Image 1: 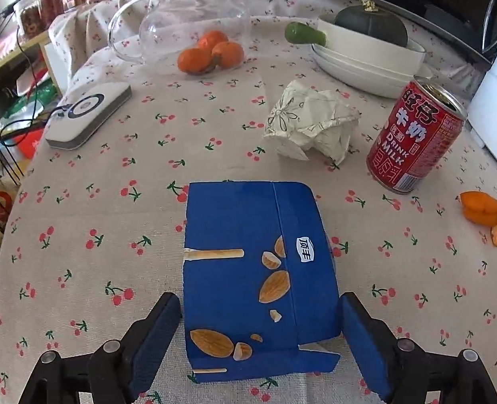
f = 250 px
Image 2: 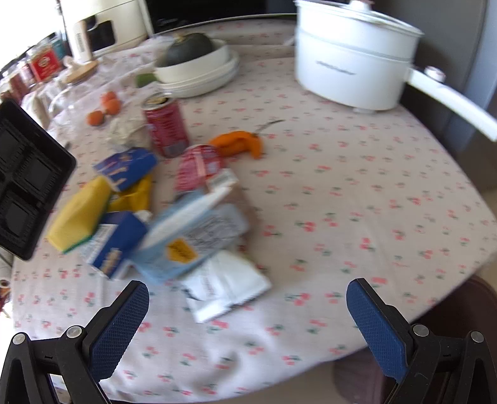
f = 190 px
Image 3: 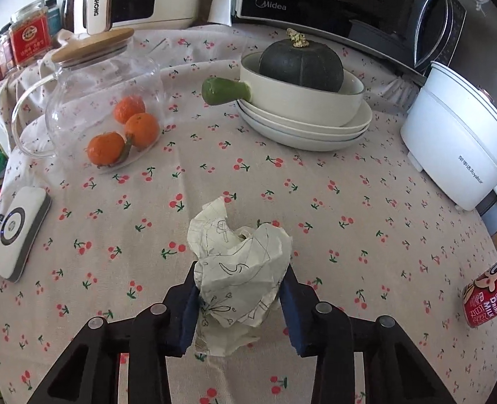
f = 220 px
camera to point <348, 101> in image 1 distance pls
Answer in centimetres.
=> about 23.7 cm
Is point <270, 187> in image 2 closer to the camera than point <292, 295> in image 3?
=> no
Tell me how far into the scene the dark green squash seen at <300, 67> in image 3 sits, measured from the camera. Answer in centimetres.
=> about 18.6 cm
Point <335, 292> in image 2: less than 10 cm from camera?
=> no
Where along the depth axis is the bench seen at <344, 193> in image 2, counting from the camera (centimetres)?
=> about 24.7 cm
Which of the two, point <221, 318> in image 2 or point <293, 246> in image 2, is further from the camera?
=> point <293, 246> in image 2
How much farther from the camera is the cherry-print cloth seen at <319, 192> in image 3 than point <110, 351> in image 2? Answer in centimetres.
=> 14.0 cm
